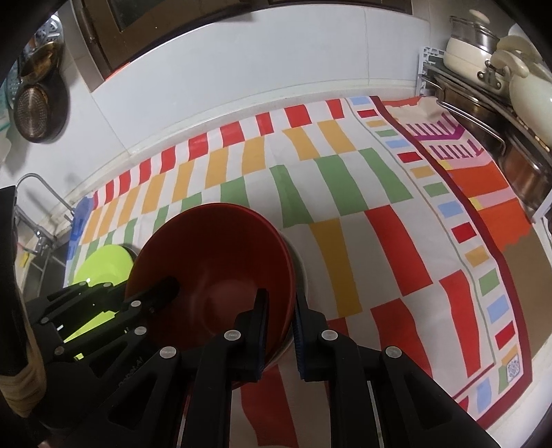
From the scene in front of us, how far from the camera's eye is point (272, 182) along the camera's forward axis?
260 millimetres

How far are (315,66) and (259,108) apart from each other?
0.440 ft

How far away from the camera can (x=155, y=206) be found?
29.3cm

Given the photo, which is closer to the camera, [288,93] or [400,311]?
[400,311]

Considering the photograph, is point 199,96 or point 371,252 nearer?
point 371,252

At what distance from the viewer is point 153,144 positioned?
35.3 cm

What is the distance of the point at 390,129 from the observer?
0.29m

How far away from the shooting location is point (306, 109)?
0.33m

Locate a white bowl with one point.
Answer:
(299, 272)

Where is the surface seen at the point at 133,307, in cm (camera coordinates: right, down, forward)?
(-8.6, 4.1, 9.8)

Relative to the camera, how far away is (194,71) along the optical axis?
264 millimetres

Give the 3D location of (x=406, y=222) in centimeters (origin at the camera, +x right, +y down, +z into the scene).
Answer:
(13.6, -1.5, 19.8)

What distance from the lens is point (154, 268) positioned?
0.13 metres

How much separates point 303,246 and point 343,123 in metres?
0.24

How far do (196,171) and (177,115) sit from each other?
5.66 inches

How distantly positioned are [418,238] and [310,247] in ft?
0.38

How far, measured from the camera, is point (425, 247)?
0.586 ft

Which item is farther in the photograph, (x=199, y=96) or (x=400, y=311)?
(x=199, y=96)
